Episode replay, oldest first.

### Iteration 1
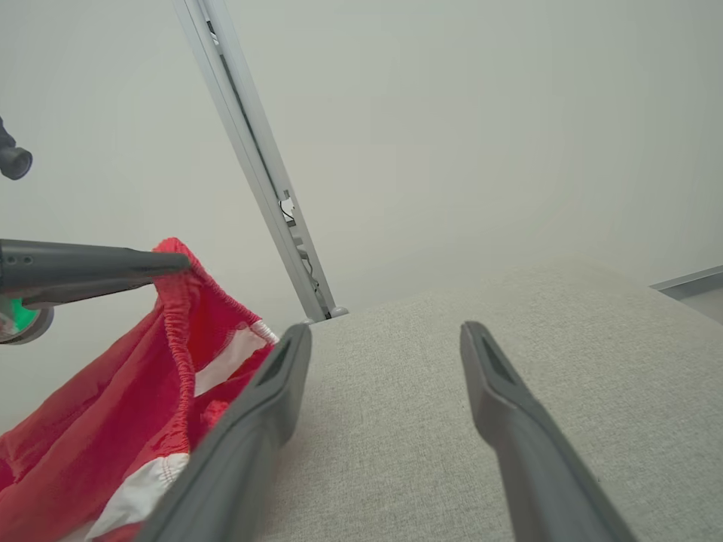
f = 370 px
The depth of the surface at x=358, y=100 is 25.9 inches.

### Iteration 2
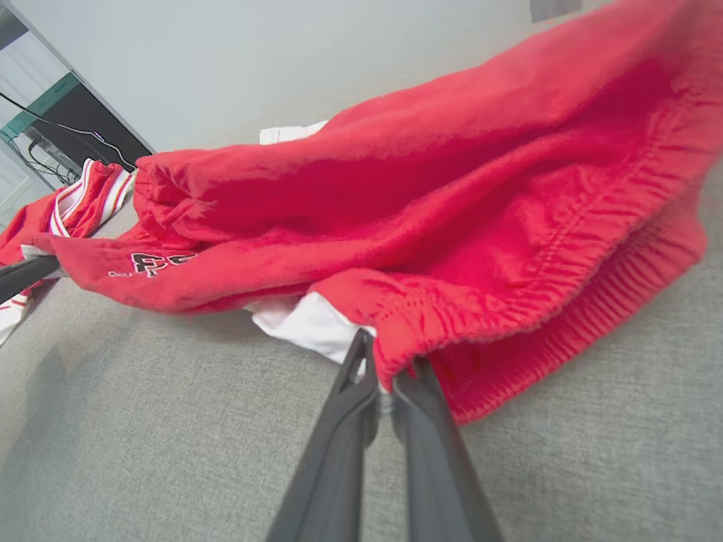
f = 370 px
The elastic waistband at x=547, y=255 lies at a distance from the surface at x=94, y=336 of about 12.2 inches.

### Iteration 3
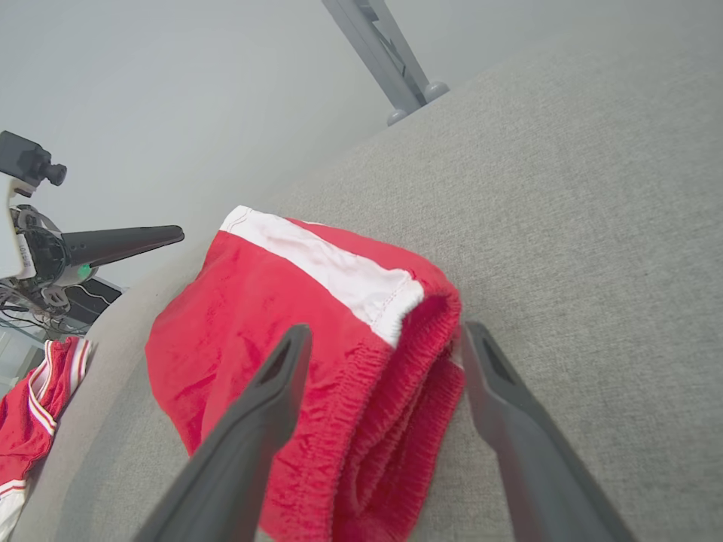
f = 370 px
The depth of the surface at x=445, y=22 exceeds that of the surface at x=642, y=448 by 15.9 inches.
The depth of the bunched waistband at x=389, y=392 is 5.3 inches.
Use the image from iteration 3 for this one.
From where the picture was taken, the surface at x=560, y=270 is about 6.4 inches away.
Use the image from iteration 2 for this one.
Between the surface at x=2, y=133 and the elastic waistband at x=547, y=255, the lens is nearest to the elastic waistband at x=547, y=255.
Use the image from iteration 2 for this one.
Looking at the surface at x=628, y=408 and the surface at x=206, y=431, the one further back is the surface at x=206, y=431.
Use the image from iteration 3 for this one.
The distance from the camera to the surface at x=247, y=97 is 24.5 inches.
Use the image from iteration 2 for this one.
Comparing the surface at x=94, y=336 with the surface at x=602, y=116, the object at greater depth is the surface at x=94, y=336.
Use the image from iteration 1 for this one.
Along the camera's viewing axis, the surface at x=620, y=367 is 10.2 inches out.
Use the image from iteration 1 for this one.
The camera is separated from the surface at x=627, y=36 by 24.8 inches.
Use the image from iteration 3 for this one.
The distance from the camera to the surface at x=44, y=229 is 11.6 inches.
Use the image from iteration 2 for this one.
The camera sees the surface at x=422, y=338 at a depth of 3.3 inches.
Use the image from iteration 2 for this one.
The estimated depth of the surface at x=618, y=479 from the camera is 3.6 inches.
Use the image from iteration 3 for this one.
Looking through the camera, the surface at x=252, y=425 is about 2.8 inches away.
